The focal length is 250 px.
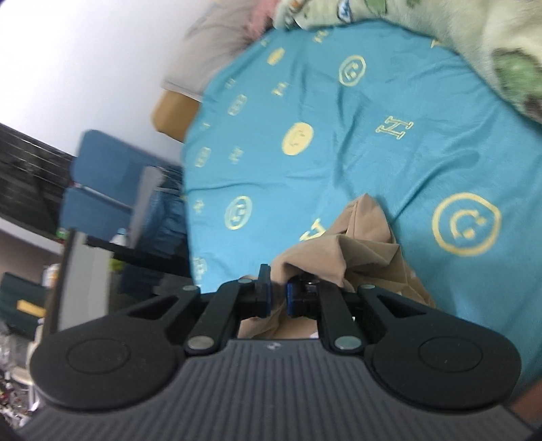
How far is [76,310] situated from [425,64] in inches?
39.73

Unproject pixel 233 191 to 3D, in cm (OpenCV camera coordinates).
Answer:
(-8.9, -4.2, 53.7)

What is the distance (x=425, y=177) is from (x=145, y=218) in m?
1.119

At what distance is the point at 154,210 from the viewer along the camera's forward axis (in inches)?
41.16

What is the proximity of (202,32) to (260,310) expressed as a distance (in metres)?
1.107

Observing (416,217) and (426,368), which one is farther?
(416,217)

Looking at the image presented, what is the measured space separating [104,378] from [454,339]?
0.086 m

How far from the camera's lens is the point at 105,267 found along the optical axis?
72.8 centimetres

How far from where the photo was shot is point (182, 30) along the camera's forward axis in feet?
2.998

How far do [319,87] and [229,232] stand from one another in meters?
0.345

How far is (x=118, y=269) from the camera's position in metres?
1.148

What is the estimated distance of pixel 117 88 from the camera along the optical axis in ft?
3.221

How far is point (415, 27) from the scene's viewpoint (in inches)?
10.58

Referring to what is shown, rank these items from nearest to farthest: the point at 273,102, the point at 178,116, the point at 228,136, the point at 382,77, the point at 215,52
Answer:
the point at 382,77 < the point at 273,102 < the point at 228,136 < the point at 215,52 < the point at 178,116

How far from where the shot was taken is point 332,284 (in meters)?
0.098

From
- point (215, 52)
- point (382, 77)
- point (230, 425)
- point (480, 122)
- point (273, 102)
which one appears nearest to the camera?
point (230, 425)

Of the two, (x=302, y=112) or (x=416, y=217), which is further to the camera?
(x=302, y=112)

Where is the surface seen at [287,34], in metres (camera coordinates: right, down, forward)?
(0.040, -0.562, 0.663)

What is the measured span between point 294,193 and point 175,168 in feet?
3.754

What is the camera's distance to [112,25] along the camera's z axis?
759mm

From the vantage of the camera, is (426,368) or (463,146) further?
(463,146)

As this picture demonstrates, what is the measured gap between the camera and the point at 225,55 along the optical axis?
857mm

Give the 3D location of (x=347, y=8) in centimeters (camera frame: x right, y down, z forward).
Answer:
(15.6, -43.8, 39.7)
